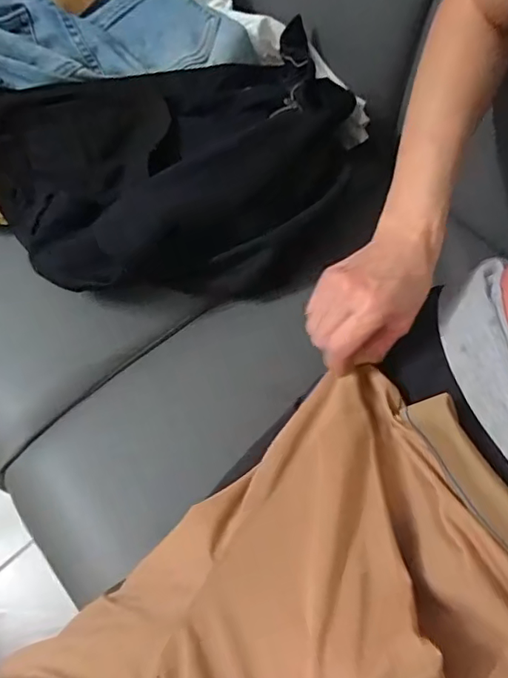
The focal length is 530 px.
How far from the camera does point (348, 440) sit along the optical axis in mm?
372

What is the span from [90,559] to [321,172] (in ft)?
1.611

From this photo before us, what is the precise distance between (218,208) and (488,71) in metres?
0.262

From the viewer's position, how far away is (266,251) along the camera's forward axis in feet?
1.850

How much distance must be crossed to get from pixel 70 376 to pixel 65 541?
0.181 m

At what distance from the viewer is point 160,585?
14.55 inches

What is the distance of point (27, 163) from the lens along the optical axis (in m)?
0.577

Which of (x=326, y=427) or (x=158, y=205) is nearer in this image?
(x=326, y=427)

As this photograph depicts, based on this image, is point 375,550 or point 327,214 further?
point 327,214

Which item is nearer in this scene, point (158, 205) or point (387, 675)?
point (387, 675)

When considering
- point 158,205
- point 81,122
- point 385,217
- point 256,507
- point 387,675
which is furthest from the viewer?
point 81,122

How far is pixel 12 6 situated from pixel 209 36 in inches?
8.43

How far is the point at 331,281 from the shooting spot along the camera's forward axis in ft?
1.301

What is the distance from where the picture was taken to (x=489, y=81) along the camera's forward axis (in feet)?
1.339

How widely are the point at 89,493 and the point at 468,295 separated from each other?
0.444 metres

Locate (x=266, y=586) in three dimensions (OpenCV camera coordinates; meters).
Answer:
(0.008, 0.167, 0.346)

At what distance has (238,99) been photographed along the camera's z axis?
0.568 metres

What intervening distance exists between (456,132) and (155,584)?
405 millimetres

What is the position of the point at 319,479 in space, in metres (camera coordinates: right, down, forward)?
(0.047, 0.100, 0.366)

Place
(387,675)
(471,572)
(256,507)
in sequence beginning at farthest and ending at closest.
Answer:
1. (256,507)
2. (471,572)
3. (387,675)

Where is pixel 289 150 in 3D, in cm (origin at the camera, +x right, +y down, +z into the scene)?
(3.6, -18.9, 54.0)

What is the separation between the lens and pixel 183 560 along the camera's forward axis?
372 mm

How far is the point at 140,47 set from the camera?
2.022ft
